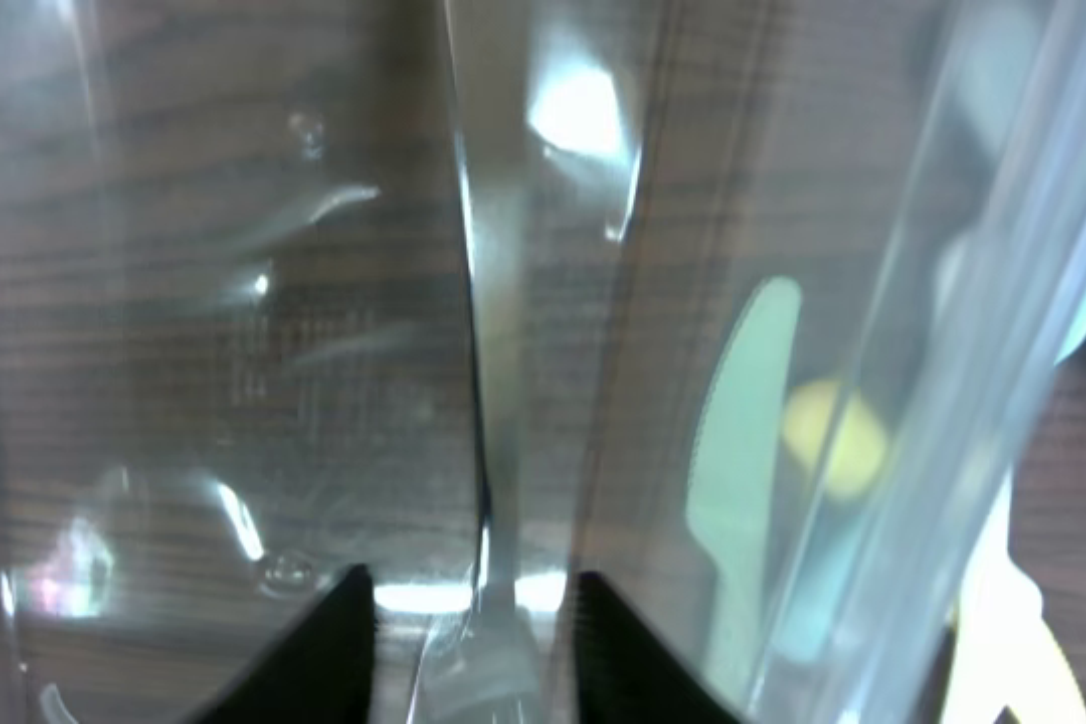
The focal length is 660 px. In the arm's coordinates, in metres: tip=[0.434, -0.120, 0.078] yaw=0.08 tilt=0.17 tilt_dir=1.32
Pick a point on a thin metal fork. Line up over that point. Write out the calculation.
Thin metal fork: pixel (479, 606)
Spot straight below the gripper: (456, 399)
Gap right in the image ≈ 0.007 m
Gap up in the image ≈ -0.066 m
Image right, in the arm's axes = (cos(yaw), sin(yaw)) = (cos(0.08), sin(0.08)) = (0.997, 0.080)
Image up, in the arm's axes = (-sin(yaw), cos(yaw)) = (-0.080, 0.997)
Move = gap right × image right + gap up × image up = 0.007 × (0.997, 0.080) + (-0.066) × (-0.080, 0.997) = (0.012, -0.065) m
Goal = tip + move = (0.434, -0.120) + (0.012, -0.065) = (0.446, -0.185) m
Length of the move = √(0.012² + (-0.065)²) = 0.066 m
Already lined up (within 0.02 m)? 0.066 ≥ 0.02, so no
